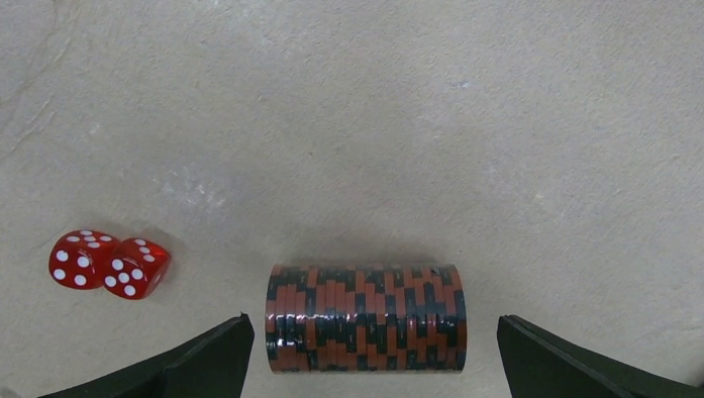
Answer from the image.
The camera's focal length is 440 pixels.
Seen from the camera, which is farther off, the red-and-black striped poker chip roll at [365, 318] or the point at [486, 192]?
the point at [486, 192]

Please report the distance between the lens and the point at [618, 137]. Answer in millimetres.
160 millimetres

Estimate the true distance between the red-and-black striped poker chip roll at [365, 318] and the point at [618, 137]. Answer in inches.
4.6 inches

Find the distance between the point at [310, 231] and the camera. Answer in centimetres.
17.6 centimetres

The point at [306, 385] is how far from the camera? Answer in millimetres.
192 millimetres

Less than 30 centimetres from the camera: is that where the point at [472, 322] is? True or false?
true

